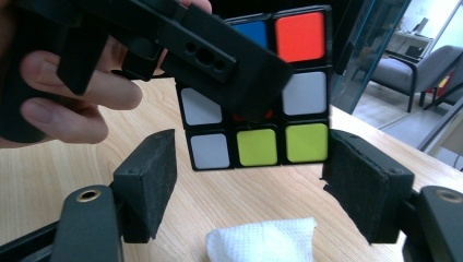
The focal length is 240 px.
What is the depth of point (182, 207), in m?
0.223
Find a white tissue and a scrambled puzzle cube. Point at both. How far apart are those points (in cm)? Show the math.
White tissue: pixel (275, 240), depth: about 20.1 cm
Scrambled puzzle cube: pixel (232, 143), depth: about 8.4 cm
Difference in the image plane: about 9.7 cm
Depth difference = 20.1 - 8.4 = 11.7 cm
Distance = sqrt(difference in the image plane^2 + depth difference^2) = sqrt(9.7^2 + 11.7^2) = 15.2 cm
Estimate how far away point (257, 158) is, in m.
0.098
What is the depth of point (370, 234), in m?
0.083
